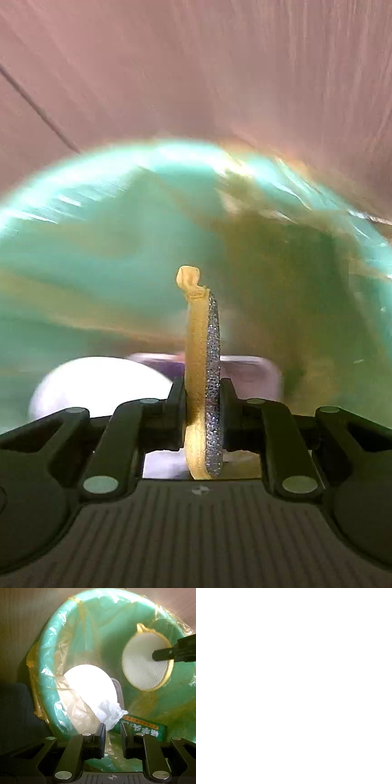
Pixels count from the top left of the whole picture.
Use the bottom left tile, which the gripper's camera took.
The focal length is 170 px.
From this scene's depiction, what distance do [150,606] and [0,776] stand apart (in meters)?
0.334

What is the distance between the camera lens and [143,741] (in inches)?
3.83

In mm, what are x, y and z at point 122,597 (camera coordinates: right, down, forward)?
(43, -167, 276)

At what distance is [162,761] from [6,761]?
0.075m

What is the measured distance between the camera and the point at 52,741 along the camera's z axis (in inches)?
3.54

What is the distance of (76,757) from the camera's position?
7.4cm

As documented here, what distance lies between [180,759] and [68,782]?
54 mm

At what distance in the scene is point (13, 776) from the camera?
0.055 m

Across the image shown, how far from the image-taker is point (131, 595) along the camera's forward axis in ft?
0.918

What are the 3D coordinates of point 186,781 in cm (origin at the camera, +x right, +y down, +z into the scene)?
(3.3, 3.7, 5.0)

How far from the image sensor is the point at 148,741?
0.296 feet

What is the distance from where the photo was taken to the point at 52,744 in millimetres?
86

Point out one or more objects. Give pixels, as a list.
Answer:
- white disc [87,695]
- green bin [58,655]
- green printed packet [147,732]

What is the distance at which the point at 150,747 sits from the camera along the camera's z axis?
8.3cm
